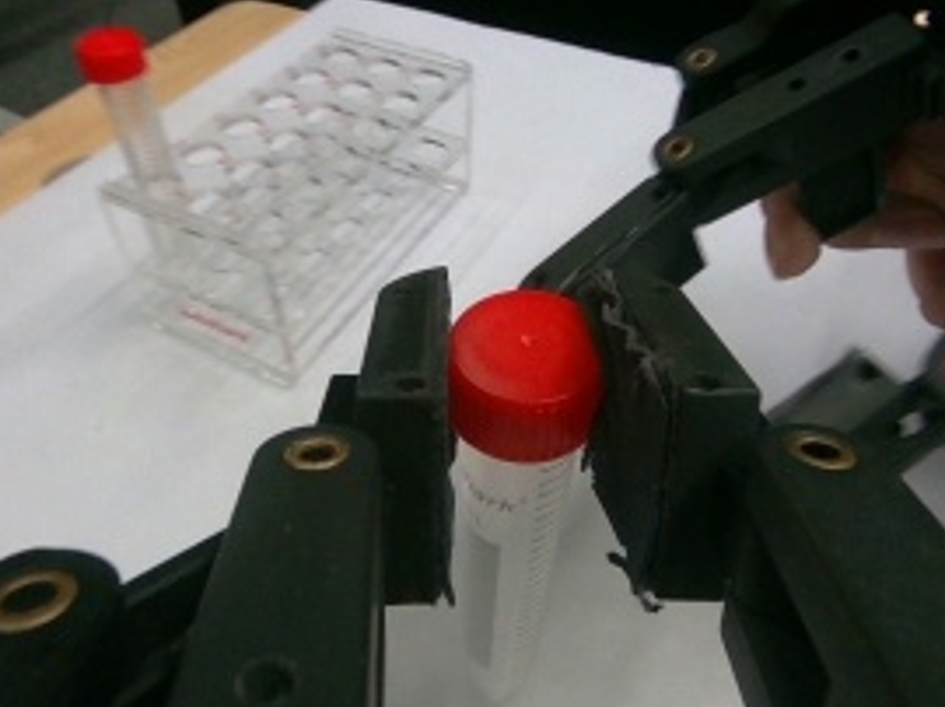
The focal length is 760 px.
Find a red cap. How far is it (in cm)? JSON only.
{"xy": [526, 365], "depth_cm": 8.3}
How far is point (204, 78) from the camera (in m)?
0.531
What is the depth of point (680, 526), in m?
0.073
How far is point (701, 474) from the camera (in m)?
0.071
